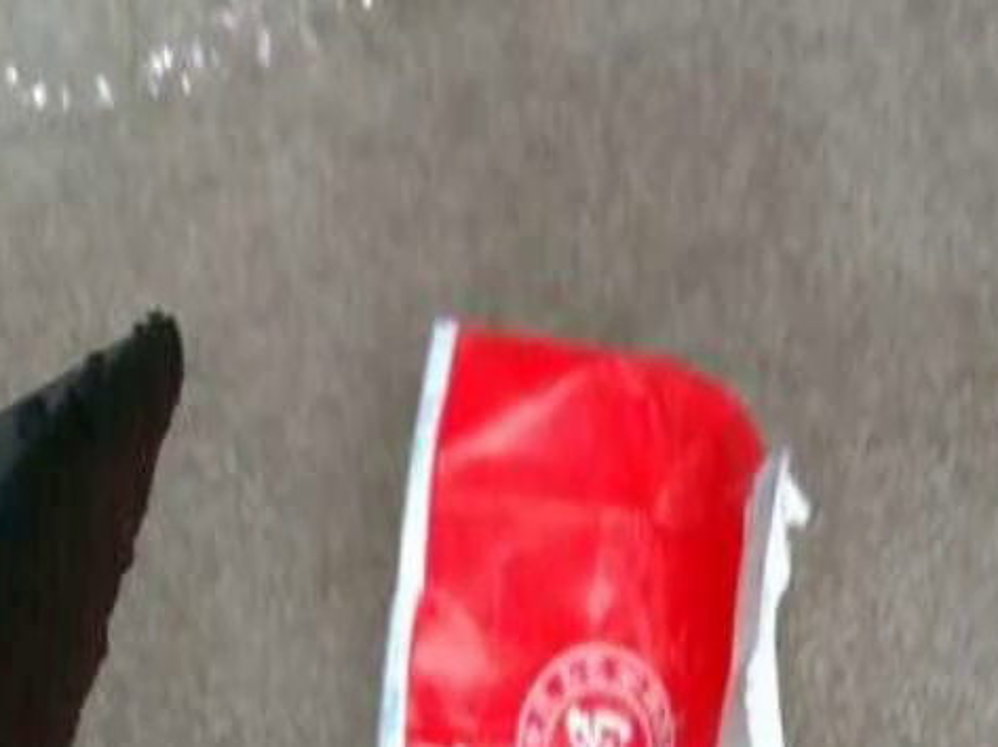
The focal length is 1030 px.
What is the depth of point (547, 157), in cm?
33.7
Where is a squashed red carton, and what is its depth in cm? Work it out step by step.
Position in the image: (574, 693)
Edges: (384, 671), (775, 679)
Span in the image = √((775 − 384)² + (679 − 671)²) = 391 px
Actual span ≈ 9.5 cm
Distance from the camera = focal length × actual span ÷ span in the image = 1030 × 9.5 ÷ 391 = 25.0 cm
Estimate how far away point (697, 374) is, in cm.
28.5
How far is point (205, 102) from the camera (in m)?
0.33
